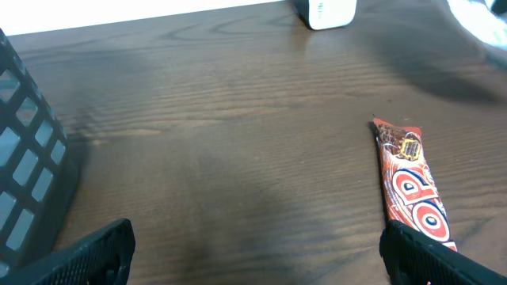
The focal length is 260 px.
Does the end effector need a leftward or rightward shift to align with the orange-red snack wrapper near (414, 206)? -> Right.
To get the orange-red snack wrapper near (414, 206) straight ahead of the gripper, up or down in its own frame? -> Down.
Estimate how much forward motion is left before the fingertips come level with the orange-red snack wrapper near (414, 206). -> 9.9 centimeters.
